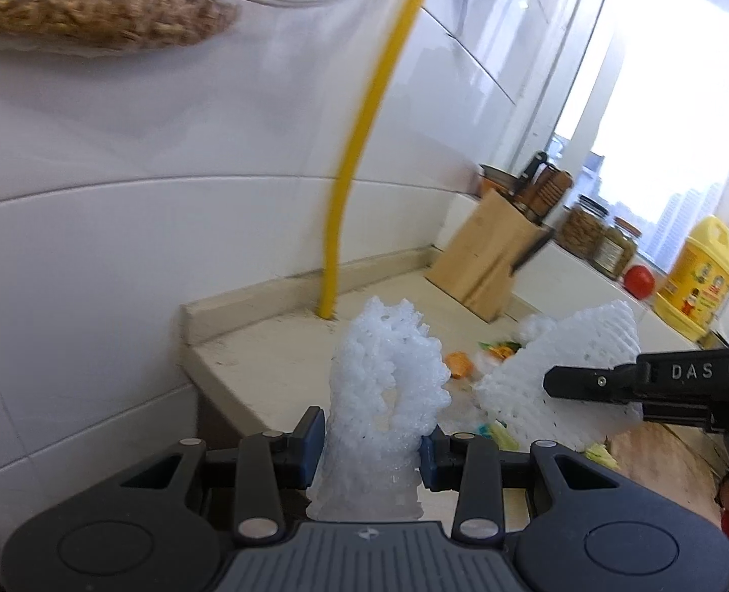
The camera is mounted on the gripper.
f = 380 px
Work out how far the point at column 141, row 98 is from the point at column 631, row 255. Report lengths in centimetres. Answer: 79.7
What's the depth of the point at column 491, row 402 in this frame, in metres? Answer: 0.207
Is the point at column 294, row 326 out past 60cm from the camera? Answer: No.
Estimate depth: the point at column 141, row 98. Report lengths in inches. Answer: 8.1
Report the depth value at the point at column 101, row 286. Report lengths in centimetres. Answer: 25.7
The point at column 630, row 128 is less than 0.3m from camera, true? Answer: No.
